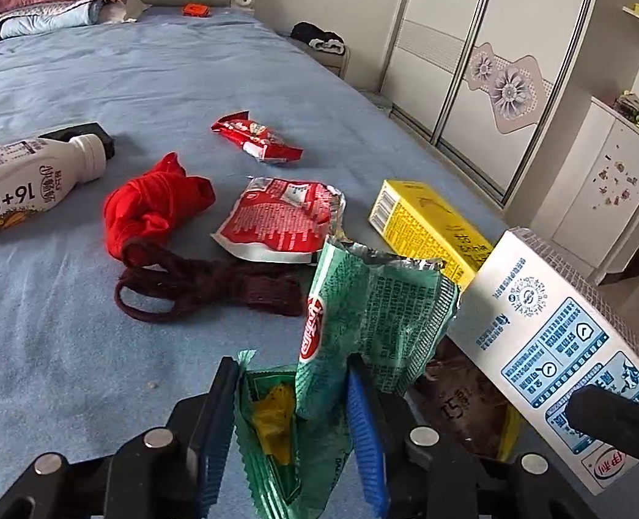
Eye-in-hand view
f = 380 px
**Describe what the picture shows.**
A black two-jawed gripper is at a green snack wrapper over a bed with a blue-grey cover, where packets, boxes, a white bottle and bundles of red and maroon cloth or cord are scattered.

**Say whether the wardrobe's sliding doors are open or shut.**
Shut

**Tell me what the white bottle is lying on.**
The white bottle is lying on the bed with the blue-grey cover.

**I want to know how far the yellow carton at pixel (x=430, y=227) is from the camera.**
0.239 metres

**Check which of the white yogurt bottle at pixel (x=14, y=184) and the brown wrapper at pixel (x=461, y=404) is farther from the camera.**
The white yogurt bottle

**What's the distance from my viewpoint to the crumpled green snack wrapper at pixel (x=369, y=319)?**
0.105 metres

